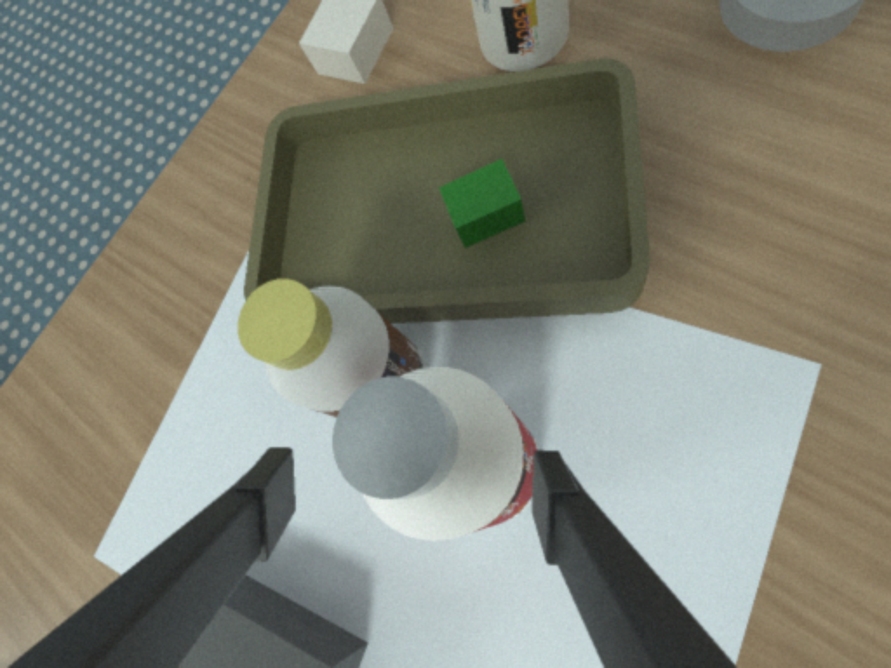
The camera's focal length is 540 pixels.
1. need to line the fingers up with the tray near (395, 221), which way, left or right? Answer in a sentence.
In this image, the tray near (395, 221) sits on the gripper's left.
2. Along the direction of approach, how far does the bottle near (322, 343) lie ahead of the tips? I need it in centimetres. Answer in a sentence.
Along where the gripper points, the separation between its tips and the bottle near (322, 343) is 4.5 centimetres.
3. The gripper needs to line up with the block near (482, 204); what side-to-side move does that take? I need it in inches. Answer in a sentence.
The arm's lateral step to align the jaws with the block near (482, 204) is 1.0 inches to the right.
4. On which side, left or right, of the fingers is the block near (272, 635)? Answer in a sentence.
Aligning the TCP with the block near (272, 635) requires a shift to the left.
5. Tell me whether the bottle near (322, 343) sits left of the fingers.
Yes
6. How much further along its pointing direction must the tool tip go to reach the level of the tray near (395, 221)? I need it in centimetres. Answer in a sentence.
In the gripper's forward direction, the gap from the tips to the tray near (395, 221) measures 17.7 centimetres.
